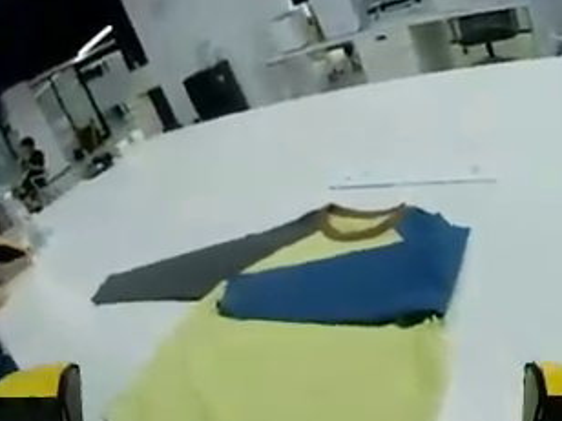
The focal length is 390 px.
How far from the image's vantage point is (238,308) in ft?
1.62

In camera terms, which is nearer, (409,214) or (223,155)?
(409,214)

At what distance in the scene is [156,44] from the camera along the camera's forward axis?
3284mm

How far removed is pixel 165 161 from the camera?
53.68 inches

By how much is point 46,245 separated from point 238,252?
35.23 inches

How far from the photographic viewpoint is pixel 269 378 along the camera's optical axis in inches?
14.97

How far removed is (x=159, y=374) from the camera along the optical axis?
0.44 meters

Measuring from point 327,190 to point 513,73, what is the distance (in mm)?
600

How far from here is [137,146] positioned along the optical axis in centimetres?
187.7

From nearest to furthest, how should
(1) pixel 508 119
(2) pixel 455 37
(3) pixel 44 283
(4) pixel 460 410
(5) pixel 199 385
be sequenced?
(4) pixel 460 410 → (5) pixel 199 385 → (1) pixel 508 119 → (3) pixel 44 283 → (2) pixel 455 37

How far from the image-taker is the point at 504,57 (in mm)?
2732

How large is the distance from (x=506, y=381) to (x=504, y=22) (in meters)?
3.25

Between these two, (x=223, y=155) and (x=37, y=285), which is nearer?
(x=37, y=285)

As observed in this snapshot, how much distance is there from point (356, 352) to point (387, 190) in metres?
0.31

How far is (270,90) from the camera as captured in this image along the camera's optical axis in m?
3.23

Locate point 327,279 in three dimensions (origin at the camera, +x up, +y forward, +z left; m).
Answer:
(-0.087, 0.477, -0.058)

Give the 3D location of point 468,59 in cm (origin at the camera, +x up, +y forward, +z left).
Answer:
(133.8, 294.0, -164.2)

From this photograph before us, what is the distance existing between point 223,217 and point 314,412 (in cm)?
48.8

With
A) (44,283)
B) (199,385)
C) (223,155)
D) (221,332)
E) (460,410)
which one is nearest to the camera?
(460,410)

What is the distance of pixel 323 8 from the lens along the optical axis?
239.8 cm

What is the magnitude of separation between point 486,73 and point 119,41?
3750mm

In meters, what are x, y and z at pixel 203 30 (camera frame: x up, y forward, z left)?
(1.517, 2.966, 0.669)

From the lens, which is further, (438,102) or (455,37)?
(455,37)
